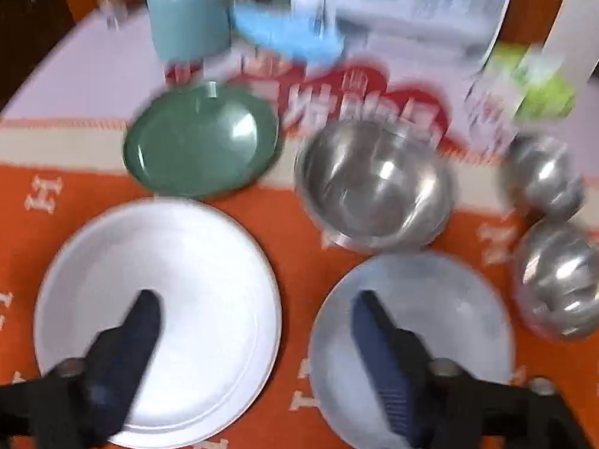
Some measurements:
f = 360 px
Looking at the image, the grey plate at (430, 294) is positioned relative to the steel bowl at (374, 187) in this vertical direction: down.
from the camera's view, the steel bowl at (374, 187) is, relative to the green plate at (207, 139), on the right.
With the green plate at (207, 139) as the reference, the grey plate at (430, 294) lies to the right in the picture.
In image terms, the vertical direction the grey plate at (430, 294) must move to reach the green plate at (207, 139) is up.
